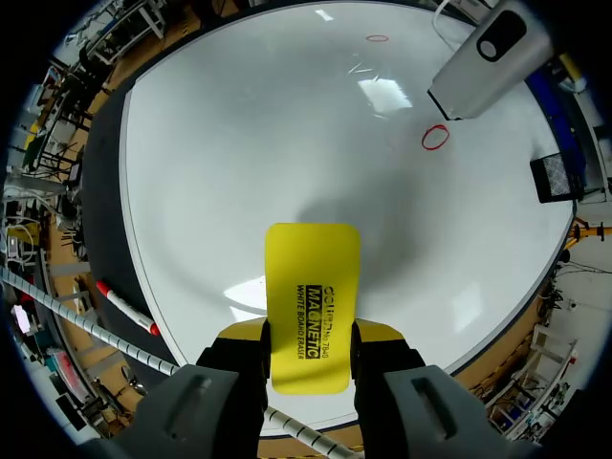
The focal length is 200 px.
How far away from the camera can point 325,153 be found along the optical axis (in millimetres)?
163

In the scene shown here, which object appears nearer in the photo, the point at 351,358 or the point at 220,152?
the point at 351,358

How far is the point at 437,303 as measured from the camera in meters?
0.16

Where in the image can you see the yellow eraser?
[311, 306]

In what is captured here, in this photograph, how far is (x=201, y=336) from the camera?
6.36 inches

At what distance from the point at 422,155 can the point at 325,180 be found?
9.9 centimetres

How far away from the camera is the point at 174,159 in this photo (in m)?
0.17

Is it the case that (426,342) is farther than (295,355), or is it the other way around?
(426,342)

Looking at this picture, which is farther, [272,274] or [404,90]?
[404,90]

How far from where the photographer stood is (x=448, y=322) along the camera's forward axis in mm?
159

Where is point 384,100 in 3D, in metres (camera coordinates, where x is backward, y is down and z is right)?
(-0.163, -0.135, 0.075)

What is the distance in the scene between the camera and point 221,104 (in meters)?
0.17

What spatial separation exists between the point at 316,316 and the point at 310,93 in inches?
7.58

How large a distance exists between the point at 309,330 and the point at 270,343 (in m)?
0.02

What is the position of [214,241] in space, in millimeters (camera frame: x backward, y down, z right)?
(-163, 7, -84)

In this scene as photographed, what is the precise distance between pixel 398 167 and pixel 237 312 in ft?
0.63

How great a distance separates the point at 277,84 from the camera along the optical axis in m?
0.17

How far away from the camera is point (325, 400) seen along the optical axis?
0.16 m
